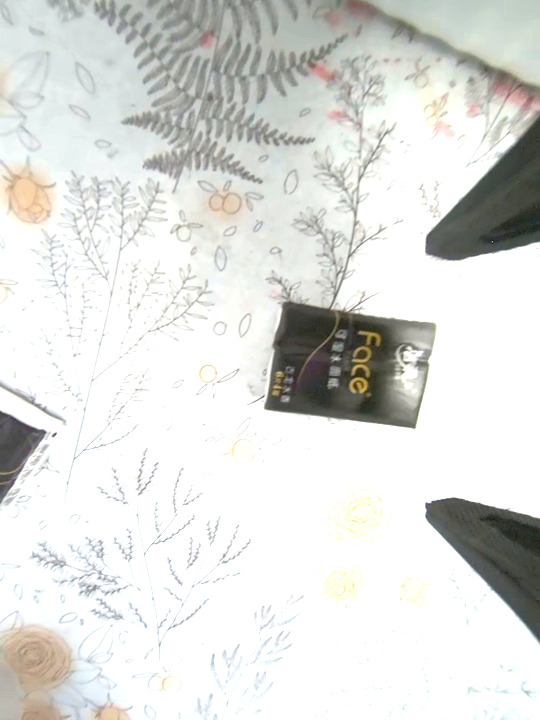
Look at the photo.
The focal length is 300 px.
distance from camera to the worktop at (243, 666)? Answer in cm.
15.5 cm
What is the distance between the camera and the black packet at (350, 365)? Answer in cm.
12.5 cm
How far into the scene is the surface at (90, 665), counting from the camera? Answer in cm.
15.2 cm
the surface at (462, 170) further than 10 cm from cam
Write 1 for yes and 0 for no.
1
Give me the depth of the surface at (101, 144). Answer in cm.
13.8 cm
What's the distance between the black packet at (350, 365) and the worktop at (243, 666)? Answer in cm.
17.4 cm
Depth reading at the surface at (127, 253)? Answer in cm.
14.1 cm
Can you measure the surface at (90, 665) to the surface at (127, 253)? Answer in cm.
21.5 cm
